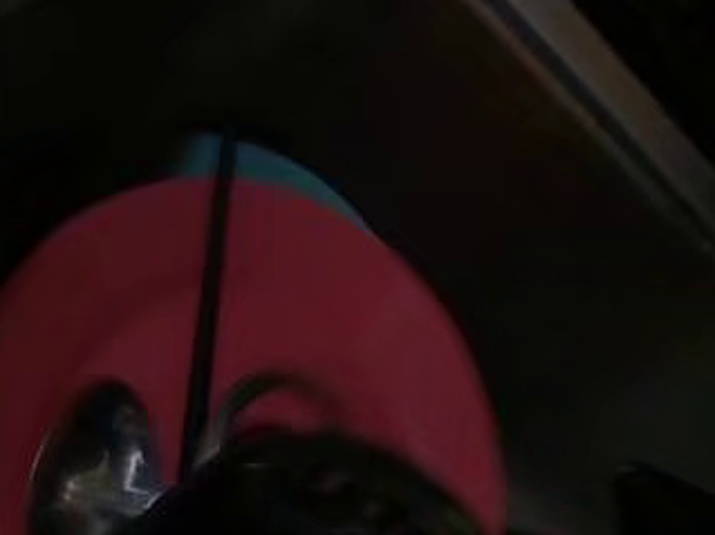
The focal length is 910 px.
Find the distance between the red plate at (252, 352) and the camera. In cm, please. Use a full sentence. From the lens, the red plate at (252, 352) is about 31.6 cm away.
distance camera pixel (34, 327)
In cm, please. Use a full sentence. The distance between the lens and pixel (34, 327) is 25.6 cm.
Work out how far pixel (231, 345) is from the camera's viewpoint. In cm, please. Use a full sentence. In this image, the depth of pixel (231, 345) is roughly 31.1 cm.
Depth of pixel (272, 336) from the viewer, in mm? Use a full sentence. Pixel (272, 336) is at a depth of 325 mm.
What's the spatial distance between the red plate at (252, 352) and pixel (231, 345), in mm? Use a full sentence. The direct distance between the red plate at (252, 352) and pixel (231, 345) works out to 9 mm.
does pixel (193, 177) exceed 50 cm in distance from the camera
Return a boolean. False
